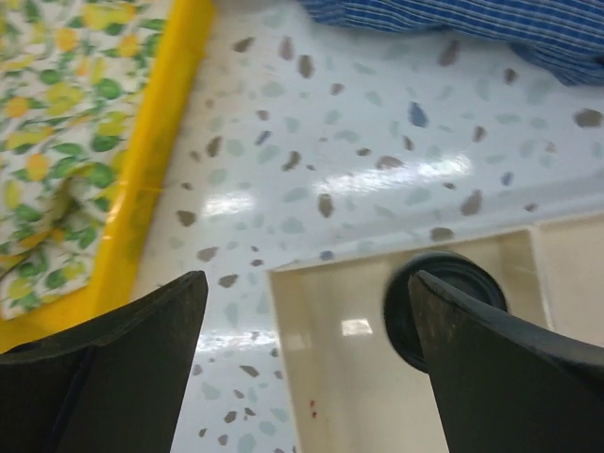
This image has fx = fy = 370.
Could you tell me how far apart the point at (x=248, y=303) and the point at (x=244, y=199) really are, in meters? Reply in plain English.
The distance of the point at (x=248, y=303) from the point at (x=244, y=199) is about 0.091m.
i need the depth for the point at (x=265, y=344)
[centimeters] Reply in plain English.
The distance between the lens and the point at (x=265, y=344) is 32.4cm.
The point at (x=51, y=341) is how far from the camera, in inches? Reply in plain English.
The point at (x=51, y=341) sits 3.1in from the camera.
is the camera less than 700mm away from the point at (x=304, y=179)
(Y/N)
Y
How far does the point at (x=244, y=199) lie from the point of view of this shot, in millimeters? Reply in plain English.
From the viewpoint of this photo, the point at (x=244, y=199) is 326mm away.
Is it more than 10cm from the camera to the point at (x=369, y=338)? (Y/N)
Y
